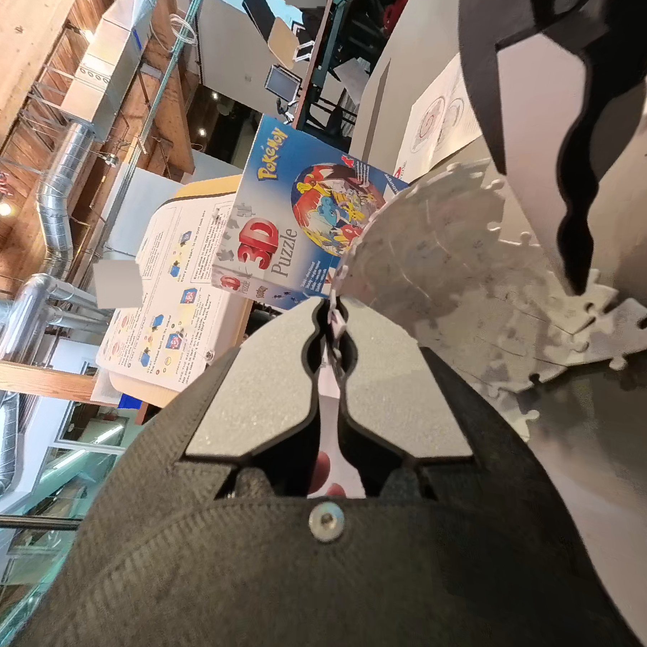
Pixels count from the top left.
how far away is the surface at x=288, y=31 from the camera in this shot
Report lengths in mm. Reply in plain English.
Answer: The range from the camera to the surface at x=288, y=31 is 2239 mm.
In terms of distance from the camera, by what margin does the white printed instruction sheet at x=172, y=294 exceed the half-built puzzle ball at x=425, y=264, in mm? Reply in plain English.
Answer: How much farther the white printed instruction sheet at x=172, y=294 is than the half-built puzzle ball at x=425, y=264 from the camera: 251 mm.
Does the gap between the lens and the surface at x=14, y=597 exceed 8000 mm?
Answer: no
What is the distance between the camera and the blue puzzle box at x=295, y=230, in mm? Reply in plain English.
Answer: From the viewpoint of this photo, the blue puzzle box at x=295, y=230 is 288 mm away.
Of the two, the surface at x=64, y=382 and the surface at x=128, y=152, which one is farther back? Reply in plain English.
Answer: Out of the surface at x=64, y=382 and the surface at x=128, y=152, the one further from the camera is the surface at x=128, y=152.
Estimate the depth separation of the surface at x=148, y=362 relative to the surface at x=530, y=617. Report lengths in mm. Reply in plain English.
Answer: The depth offset of the surface at x=148, y=362 relative to the surface at x=530, y=617 is 361 mm.
